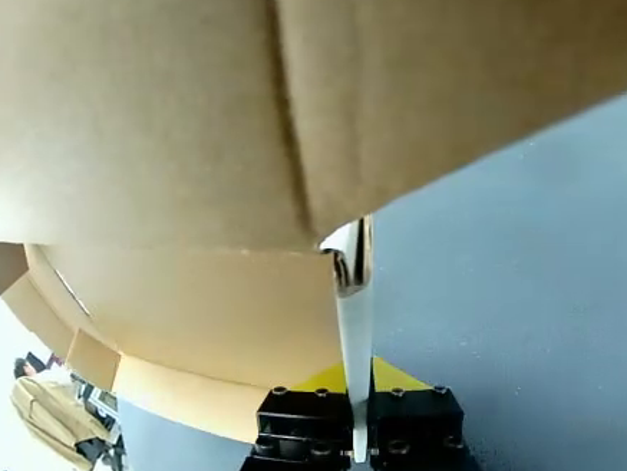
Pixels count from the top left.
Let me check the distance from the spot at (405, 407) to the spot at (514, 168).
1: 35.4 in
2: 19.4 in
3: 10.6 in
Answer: 3
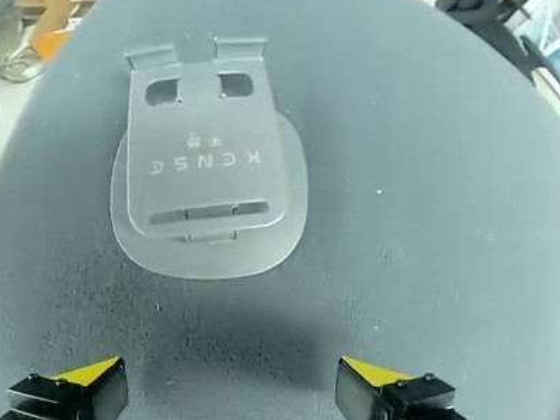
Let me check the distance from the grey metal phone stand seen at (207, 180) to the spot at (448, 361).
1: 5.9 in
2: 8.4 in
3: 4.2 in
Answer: 1
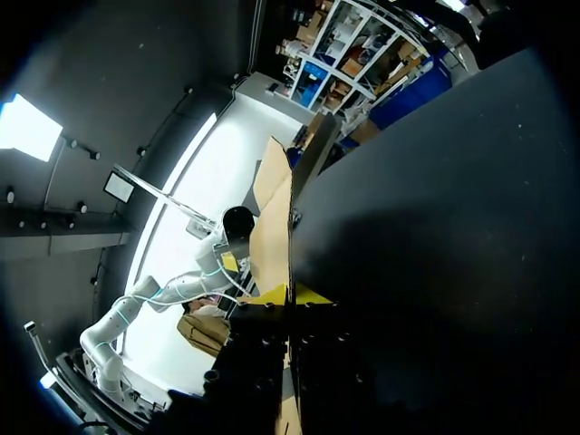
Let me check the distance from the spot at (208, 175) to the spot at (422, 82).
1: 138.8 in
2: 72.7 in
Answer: 1
